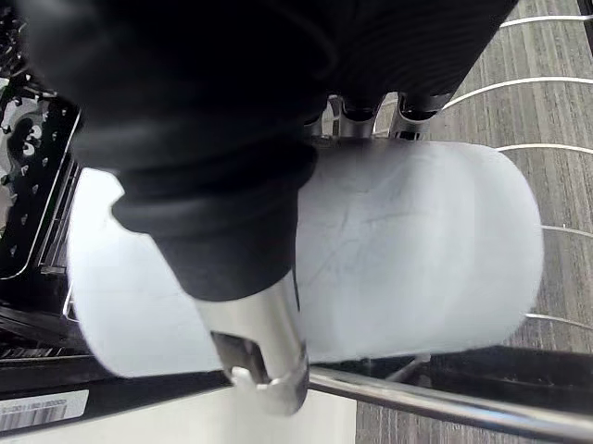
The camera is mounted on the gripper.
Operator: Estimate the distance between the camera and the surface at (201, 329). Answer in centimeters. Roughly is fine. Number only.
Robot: 9
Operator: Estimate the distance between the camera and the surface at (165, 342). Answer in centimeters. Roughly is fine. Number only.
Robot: 9
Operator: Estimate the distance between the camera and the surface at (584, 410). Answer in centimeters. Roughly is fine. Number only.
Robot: 10
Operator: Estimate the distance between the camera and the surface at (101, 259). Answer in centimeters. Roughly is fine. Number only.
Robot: 8
